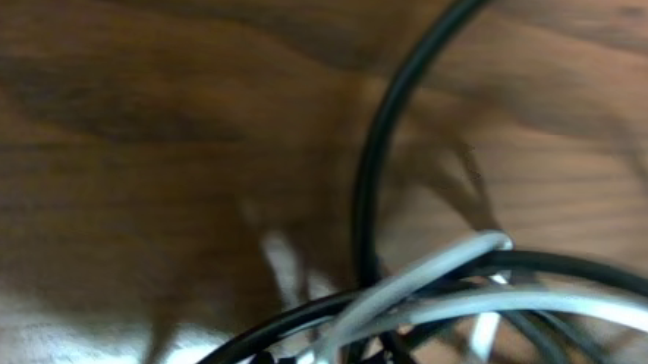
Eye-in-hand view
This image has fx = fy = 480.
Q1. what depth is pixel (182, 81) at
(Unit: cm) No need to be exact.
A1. 8 centimeters

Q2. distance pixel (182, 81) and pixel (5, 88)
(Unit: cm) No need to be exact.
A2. 3 centimeters

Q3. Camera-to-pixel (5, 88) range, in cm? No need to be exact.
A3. 7 centimeters

